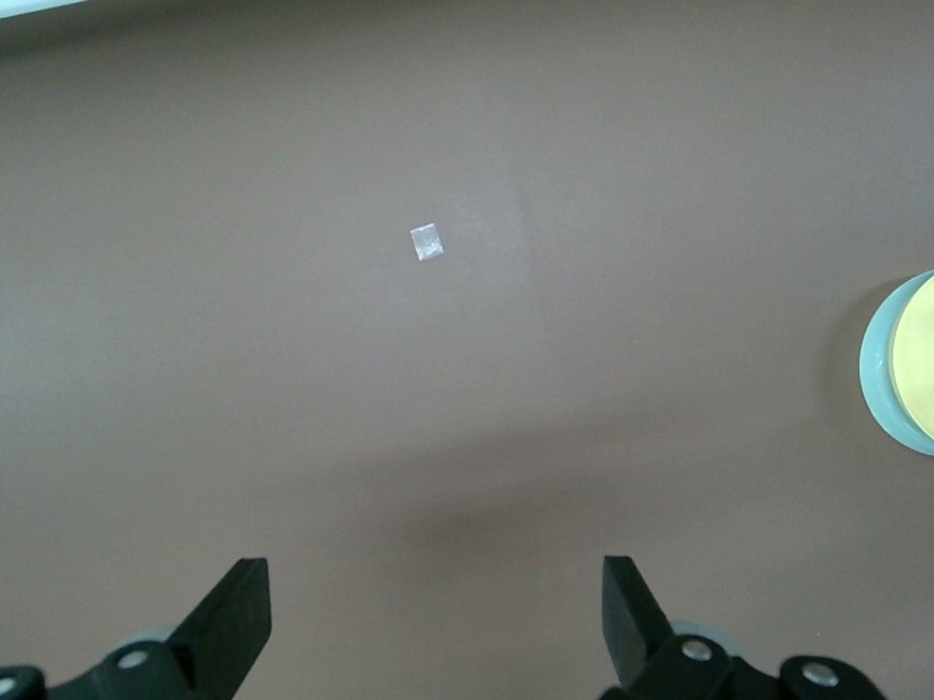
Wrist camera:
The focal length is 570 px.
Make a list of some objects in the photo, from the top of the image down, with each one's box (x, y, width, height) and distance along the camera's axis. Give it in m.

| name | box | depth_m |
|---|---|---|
| small clear plastic square | [410, 223, 34, 38] | 0.529 |
| blue and yellow bowl | [860, 270, 74, 186] | 0.508 |

